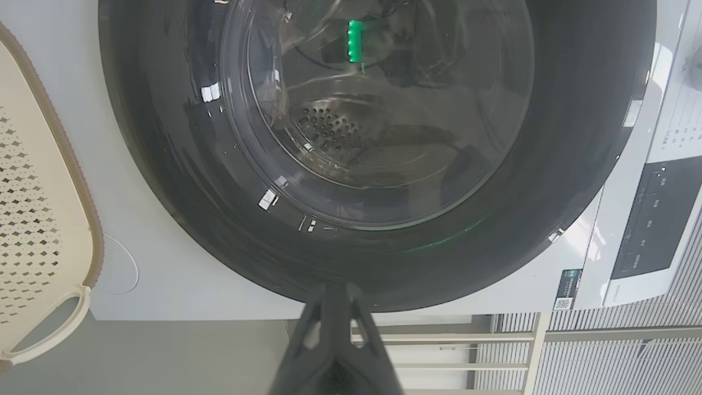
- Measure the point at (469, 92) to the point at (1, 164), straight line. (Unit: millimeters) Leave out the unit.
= 499
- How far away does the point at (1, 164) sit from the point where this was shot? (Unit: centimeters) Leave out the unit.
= 42.3
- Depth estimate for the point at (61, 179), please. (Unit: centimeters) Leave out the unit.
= 43.4
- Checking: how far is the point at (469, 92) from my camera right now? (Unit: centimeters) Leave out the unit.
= 41.2
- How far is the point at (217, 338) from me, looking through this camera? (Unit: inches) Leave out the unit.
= 39.6
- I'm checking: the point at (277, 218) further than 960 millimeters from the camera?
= nope
